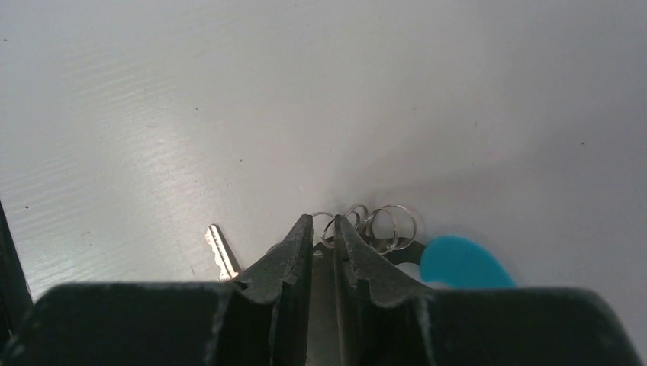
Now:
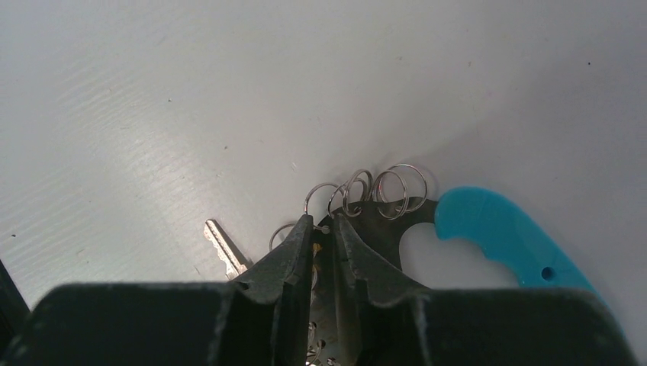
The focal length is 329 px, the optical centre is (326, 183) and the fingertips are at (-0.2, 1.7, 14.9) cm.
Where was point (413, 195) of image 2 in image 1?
[402, 236]
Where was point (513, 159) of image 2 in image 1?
[501, 218]
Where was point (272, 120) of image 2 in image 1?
[287, 144]
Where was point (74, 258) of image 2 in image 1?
[78, 238]
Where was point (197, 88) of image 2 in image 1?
[225, 102]
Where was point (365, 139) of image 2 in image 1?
[367, 177]
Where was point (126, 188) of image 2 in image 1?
[140, 182]
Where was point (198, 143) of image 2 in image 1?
[216, 152]
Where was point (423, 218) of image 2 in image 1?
[410, 258]
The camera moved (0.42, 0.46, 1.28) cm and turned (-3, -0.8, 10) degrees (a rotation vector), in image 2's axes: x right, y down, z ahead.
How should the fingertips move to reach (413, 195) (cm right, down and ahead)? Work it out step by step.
Match in image 1: (402, 236)
Lens distortion: small
With the camera's turn undone = (402, 236) rotated by (3, 0.8, -10) degrees = (413, 204)
Shift in y = 204 − 195 = 9 px, too small to triangulate
Estimated depth ≈ 15.8 cm
Right of the camera = (x − centre x) × depth ÷ focal length = (413 − 326) × 15.8 ÷ 329 = 4.2 cm
Down from the camera = (y − centre y) × depth ÷ focal length = (195 − 183) × 15.8 ÷ 329 = 0.6 cm
Offset = (right, down, depth) − fingertips = (4.2, 0.6, 15.8) − (-0.2, 1.7, 14.9) = (4.4, -1.1, 0.9) cm
Would closing now pinch that exact spot? maybe
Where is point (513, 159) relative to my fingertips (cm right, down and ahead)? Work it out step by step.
Match in image 1: (501, 218)
Lens distortion: small
With the camera's turn undone = (501, 218) rotated by (3, 0.8, -10) degrees = (509, 170)
Shift in y = 170 − 159 = 11 px
Pixels from centre = 170 − 183 = -13 px
Depth = (focal length × move down − pixels from centre × move ahead) ÷ shift = (329 × 0.46 − (-13) × 1.28) ÷ 11 = (151.34 − (-16.64)) ÷ 11 = 167.98 ÷ 11 = 15.3 cm
Right of the camera = (x − centre x) × depth ÷ focal length = (513 − 326) × 15.3 ÷ 329 = 8.7 cm
Down from the camera = (y − centre y) × depth ÷ focal length = (159 − 183) × 15.3 ÷ 329 = -1.1 cm
Offset = (right, down, depth) − fingertips = (8.7, -1.1, 15.3) − (-0.2, 1.7, 14.9) = (8.9, -2.8, 0.4) cm
Would closing now pinch that exact spot? no
